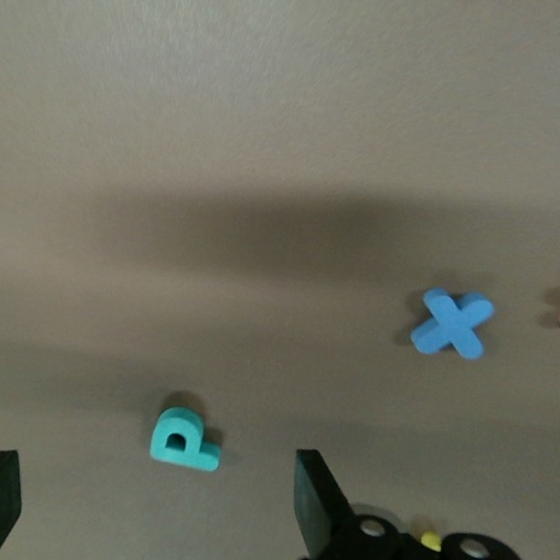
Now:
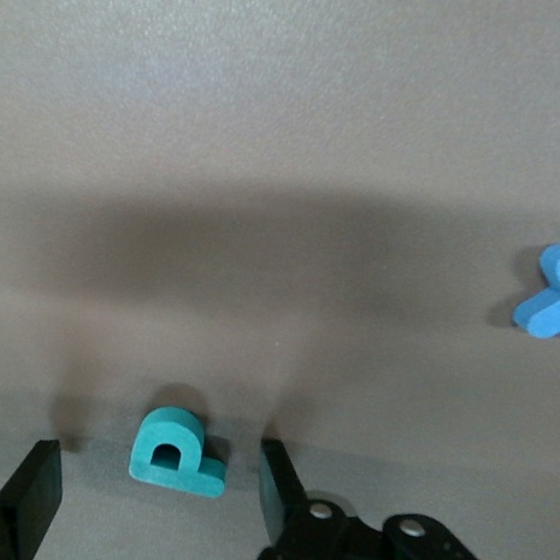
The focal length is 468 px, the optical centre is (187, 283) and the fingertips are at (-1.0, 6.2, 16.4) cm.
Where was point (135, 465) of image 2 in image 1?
[154, 449]
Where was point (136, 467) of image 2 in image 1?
[155, 450]
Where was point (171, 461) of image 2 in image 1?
[180, 445]
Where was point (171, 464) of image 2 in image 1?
[180, 447]
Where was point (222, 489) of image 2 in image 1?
[216, 464]
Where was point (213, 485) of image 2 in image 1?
[210, 462]
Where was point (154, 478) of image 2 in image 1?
[168, 458]
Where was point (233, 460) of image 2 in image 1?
[225, 444]
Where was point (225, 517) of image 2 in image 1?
[221, 485]
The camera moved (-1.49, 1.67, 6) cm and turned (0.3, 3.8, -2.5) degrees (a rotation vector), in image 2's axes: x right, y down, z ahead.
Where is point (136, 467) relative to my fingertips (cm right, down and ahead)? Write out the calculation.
In image 1: (155, 450)
Lens distortion: small
With the camera's turn undone = (155, 450) rotated by (-0.3, -3.8, 2.5) degrees = (116, 452)
Parallax in x = 116 - 136 = -20 px
Pixels from centre = 116 - 187 = -71 px
Depth = (focal length * move right - pixels from centre * move ahead) / parallax = (468 * (-1.49) - (-71) * 6) / (-20) = (-697.32 - (-426)) / (-20) = -271.32 / (-20) = 13.6 cm
Right of the camera = (x - centre x) * depth / focal length = (136 - 187) * 13.6 / 468 = -1.5 cm
Down from the camera = (y - centre y) * depth / focal length = (467 - 283) * 13.6 / 468 = 5.3 cm
From the fingertips = (right, down, depth) - fingertips = (-1.5, 5.3, 13.6) - (-1.0, 6.2, 16.4) = (-0.5, -0.9, -2.8) cm
Would closing now pinch that exact spot? maybe
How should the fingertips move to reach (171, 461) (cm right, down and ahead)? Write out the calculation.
In image 1: (180, 445)
Lens distortion: small
With the camera's turn undone = (180, 445) rotated by (-0.3, -3.8, 2.5) degrees = (142, 447)
Parallax in x = 142 - 171 = -29 px
Pixels from centre = 142 - 187 = -45 px
Depth = (focal length * move right - pixels from centre * move ahead) / parallax = (468 * (-1.49) - (-45) * 6) / (-29) = (-697.32 - (-270)) / (-29) = -427.32 / (-29) = 14.7 cm
Right of the camera = (x - centre x) * depth / focal length = (171 - 187) * 14.7 / 468 = -0.5 cm
Down from the camera = (y - centre y) * depth / focal length = (461 - 283) * 14.7 / 468 = 5.6 cm
From the fingertips = (right, down, depth) - fingertips = (-0.5, 5.6, 14.7) - (-1.0, 6.2, 16.4) = (0.5, -0.6, -1.7) cm
Would closing now pinch that exact spot? yes
